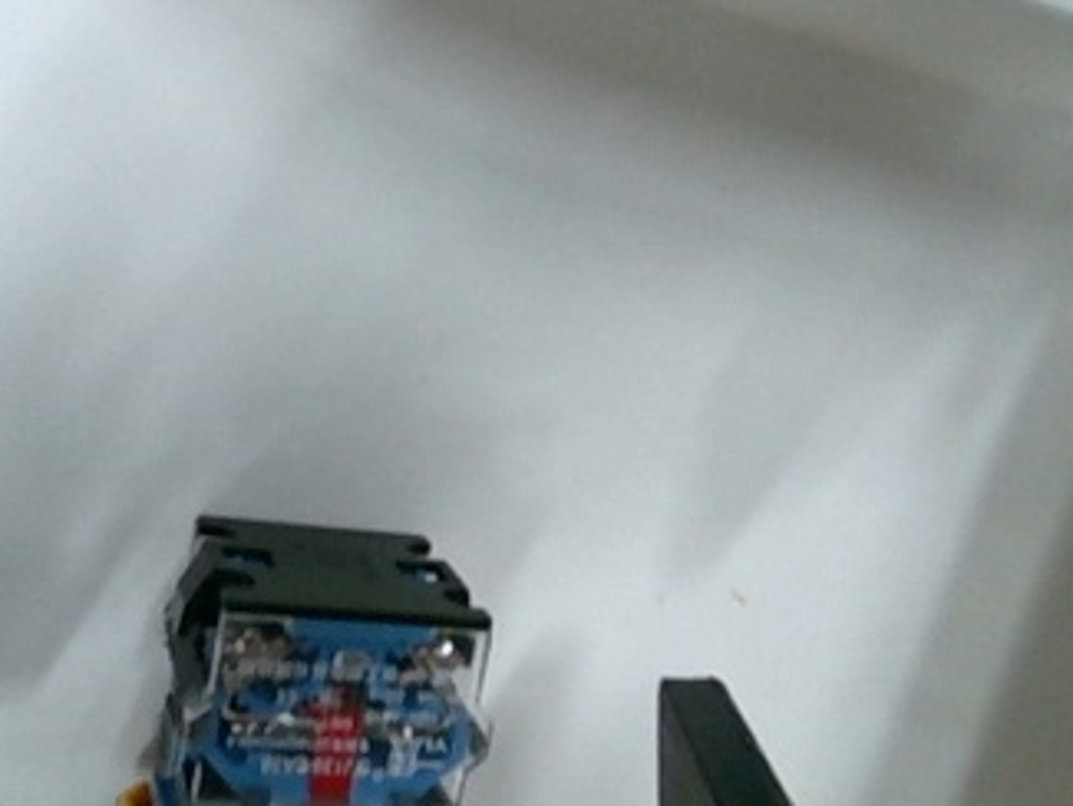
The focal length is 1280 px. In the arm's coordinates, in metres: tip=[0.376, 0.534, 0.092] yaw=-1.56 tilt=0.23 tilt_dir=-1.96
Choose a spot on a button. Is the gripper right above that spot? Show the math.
Button: at (318, 725)
Spot straight below the gripper: (297, 708)
Error right in the image ≈ 0.001 m
Error up in the image ≈ 0.004 m
Image right, in the arm's axes = (cos(yaw), sin(yaw)) = (cos(-1.56), sin(-1.56)) = (0.011, -1.000)
Image up, in the arm's axes = (-sin(yaw), cos(yaw)) = (1.000, 0.011)
Move = error right × image right + error up × image up = 0.001 × (0.011, -1.000) + 0.004 × (1.000, 0.011) = (0.004, -0.001) m
Goal = tip + move = (0.376, 0.534) + (0.004, -0.001) = (0.380, 0.533) m
Distance to move = √(0.004² + (-0.001)²) = 0.004 m
Lined up (within 0.02 m)? 0.004 < 0.02, so yes
